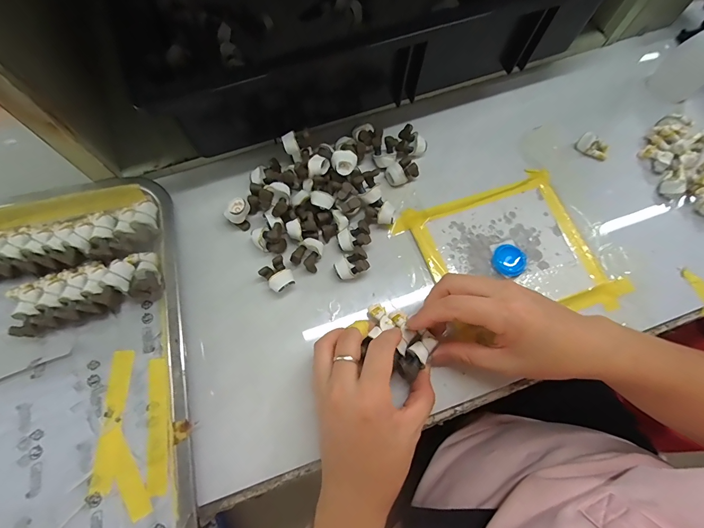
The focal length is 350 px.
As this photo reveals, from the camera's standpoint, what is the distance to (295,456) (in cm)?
27.5

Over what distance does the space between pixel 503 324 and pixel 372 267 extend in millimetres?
125

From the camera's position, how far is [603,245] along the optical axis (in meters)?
0.335

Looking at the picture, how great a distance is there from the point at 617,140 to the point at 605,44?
129mm

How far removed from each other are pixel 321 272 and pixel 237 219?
90 mm

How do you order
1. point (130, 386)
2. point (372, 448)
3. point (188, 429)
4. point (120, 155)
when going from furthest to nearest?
point (120, 155)
point (130, 386)
point (188, 429)
point (372, 448)

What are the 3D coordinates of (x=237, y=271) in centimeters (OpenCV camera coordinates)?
(-10.4, 0.7, 32.0)

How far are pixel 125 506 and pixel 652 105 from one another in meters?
0.624

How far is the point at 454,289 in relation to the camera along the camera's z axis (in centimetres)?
26.4

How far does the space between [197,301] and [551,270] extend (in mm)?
319

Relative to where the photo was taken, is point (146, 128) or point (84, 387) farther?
point (146, 128)

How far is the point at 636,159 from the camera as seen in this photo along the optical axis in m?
0.371

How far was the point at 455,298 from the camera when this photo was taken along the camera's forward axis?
247 millimetres

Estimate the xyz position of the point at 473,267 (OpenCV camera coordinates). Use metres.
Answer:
(0.111, 0.003, 0.324)

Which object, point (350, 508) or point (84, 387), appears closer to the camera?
point (350, 508)

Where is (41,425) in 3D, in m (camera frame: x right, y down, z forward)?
(-0.239, 0.124, 0.272)

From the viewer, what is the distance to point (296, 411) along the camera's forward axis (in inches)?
11.31

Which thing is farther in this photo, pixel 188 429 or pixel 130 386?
pixel 130 386

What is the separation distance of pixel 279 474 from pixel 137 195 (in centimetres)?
26.9

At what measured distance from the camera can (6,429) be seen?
27.0 centimetres

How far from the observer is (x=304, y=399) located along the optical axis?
290 mm

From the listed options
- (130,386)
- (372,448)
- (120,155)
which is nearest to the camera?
(372,448)

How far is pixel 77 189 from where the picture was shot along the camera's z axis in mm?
321
